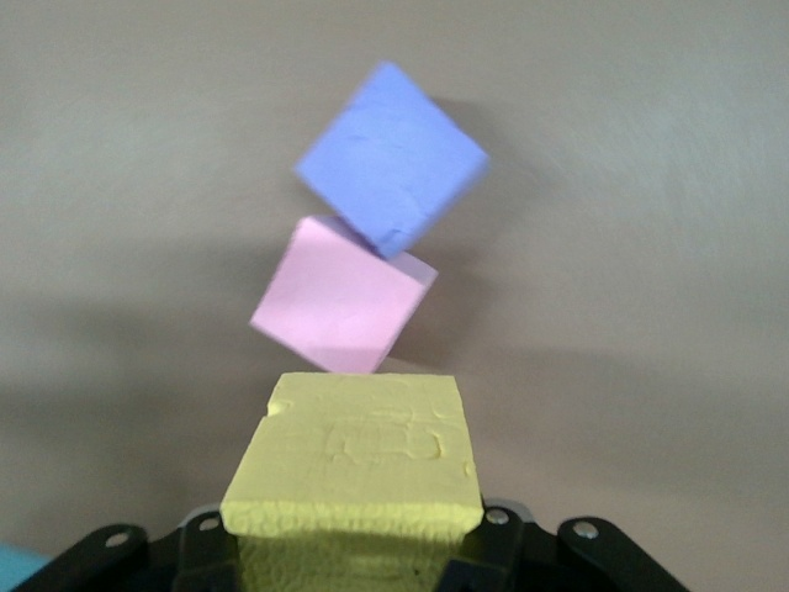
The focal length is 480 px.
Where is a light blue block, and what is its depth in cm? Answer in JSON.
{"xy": [392, 160], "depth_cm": 20.6}
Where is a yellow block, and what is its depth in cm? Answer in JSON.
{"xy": [351, 493], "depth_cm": 10.7}
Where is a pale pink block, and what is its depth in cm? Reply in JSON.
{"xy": [338, 305], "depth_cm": 22.3}
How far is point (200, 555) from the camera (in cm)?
9.9
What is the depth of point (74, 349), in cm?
31.9
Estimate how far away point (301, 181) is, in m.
0.27
